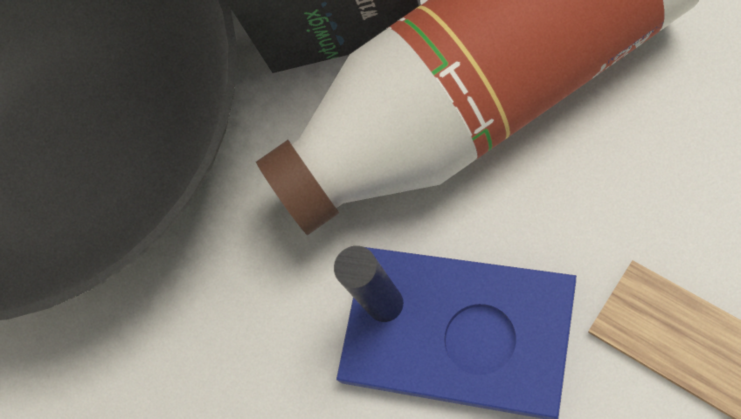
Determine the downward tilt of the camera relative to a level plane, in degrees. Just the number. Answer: 67
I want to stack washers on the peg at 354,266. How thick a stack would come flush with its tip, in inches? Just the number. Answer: 1.8
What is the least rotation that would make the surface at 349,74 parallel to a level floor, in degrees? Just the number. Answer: 39
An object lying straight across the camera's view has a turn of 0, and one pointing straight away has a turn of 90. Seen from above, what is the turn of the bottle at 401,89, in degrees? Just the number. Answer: 33
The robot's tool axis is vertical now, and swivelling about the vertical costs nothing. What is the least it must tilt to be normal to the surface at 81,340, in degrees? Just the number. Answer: 0
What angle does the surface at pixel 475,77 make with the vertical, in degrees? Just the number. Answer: 56
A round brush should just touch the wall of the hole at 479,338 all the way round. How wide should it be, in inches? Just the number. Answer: 0.9
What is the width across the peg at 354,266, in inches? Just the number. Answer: 0.5
